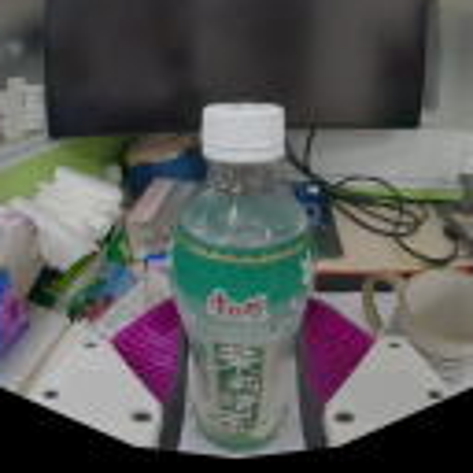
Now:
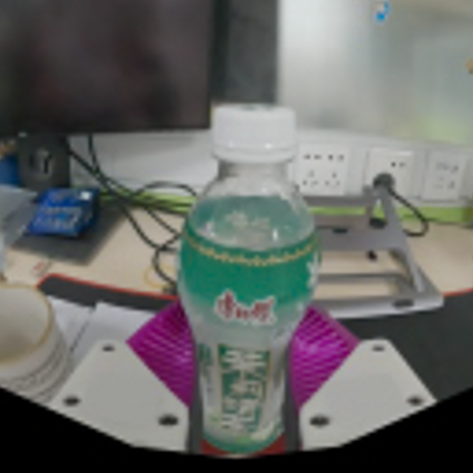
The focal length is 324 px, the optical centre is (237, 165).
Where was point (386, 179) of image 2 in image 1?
out of view
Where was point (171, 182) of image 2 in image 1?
[364, 175]
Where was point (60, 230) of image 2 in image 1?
hidden
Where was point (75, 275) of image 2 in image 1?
[341, 268]
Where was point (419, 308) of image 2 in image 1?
out of view
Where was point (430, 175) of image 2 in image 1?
out of view
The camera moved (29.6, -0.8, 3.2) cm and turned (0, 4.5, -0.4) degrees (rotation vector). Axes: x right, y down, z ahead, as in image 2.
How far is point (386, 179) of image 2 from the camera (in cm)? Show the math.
Match in image 1: out of view, so can't triangulate
Depth by eye ≈ 47.8 cm
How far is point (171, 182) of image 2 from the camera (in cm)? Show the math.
Match in image 1: (364, 175)
Lens distortion: too large to triangulate
Depth by eye ≈ 53.4 cm
